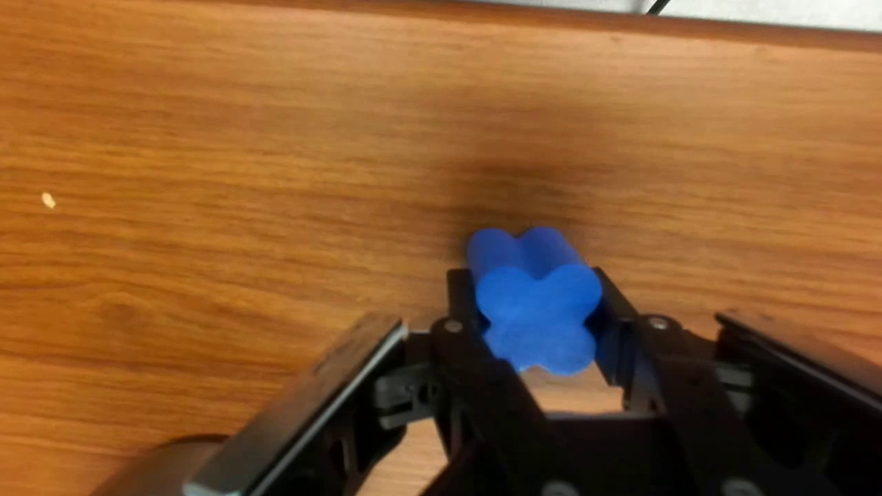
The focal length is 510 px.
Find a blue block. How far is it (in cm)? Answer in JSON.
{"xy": [537, 284], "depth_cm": 14.9}
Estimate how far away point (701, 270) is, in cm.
19.3
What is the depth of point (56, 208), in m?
0.198
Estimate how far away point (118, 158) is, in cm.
19.1
